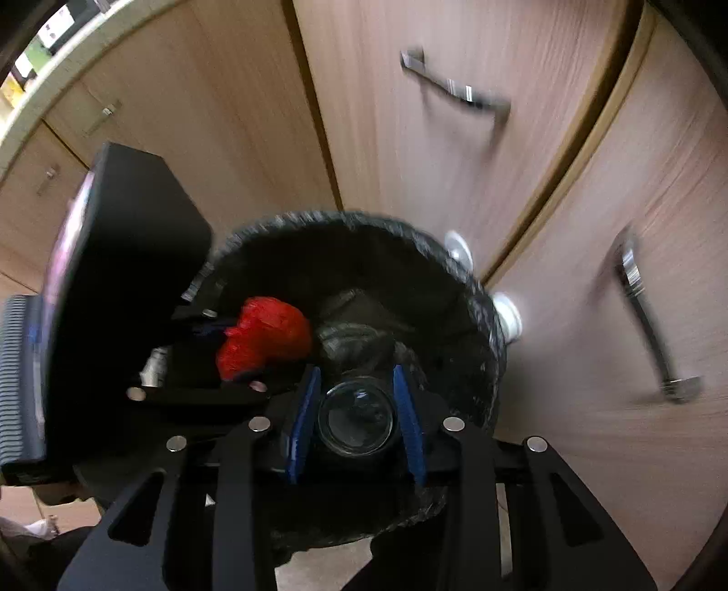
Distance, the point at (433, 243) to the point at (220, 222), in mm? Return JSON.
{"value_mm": 455}
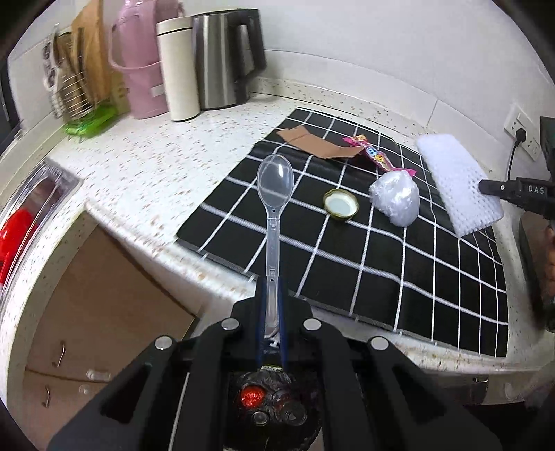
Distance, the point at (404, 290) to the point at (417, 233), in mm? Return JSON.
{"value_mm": 83}
